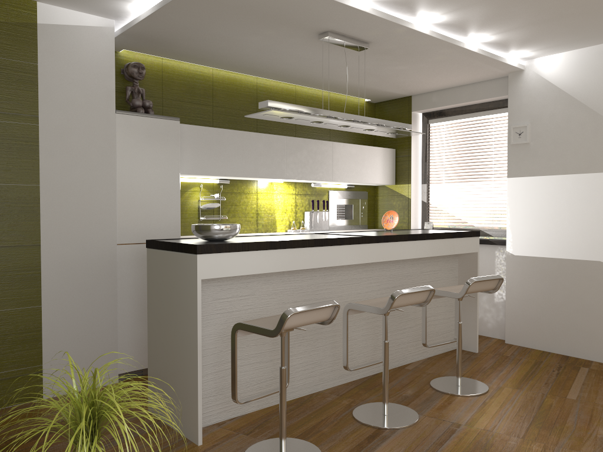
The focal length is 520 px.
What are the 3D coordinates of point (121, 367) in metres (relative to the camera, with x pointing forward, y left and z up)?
(4.02, 1.39, -1.09)

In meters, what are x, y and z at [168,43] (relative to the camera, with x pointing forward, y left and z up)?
(4.21, 1.08, 1.47)

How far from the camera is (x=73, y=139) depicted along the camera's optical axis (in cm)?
375

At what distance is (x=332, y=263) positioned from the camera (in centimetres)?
359

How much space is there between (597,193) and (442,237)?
143 centimetres

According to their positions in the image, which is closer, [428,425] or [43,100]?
[428,425]

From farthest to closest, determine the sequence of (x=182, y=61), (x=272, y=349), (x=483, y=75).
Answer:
(x=483, y=75), (x=182, y=61), (x=272, y=349)

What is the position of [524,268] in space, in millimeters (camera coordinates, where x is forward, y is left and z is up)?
(5037, -2150, -412)

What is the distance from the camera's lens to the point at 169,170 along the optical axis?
425 centimetres

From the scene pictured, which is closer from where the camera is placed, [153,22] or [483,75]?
[153,22]

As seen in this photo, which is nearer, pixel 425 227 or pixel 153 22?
pixel 153 22

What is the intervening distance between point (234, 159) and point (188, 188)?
52 cm

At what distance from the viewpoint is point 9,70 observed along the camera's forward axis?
3.47 metres

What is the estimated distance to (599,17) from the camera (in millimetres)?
3876

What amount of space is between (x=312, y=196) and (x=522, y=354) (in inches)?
105

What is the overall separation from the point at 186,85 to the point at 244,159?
2.85ft

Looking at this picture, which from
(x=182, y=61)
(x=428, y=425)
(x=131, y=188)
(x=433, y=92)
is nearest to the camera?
(x=428, y=425)

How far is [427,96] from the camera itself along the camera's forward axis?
5976 millimetres

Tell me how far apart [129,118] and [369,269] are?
220cm

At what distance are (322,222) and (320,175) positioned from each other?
0.58m

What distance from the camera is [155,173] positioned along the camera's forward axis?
416 cm

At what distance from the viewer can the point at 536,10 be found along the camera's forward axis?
3.73m

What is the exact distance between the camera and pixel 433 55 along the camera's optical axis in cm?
453
